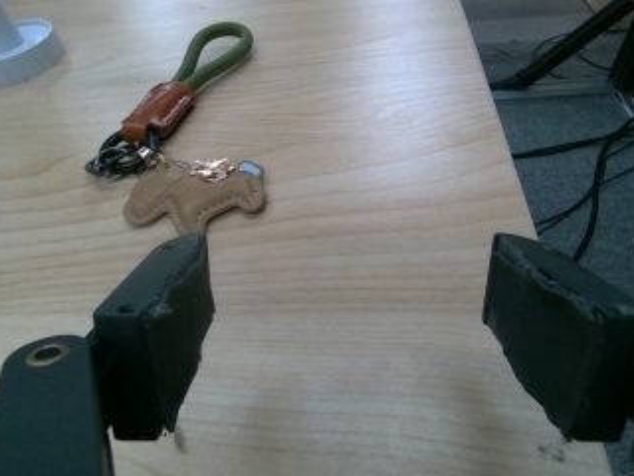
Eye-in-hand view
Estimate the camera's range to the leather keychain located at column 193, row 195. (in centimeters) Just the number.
16.6
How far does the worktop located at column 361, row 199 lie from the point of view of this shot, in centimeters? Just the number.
16.2
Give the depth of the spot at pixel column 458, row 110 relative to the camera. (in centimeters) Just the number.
19.0
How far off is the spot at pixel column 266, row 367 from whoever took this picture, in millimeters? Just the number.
124
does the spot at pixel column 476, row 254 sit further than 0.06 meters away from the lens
Yep
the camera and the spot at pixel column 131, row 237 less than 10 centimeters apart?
Nope
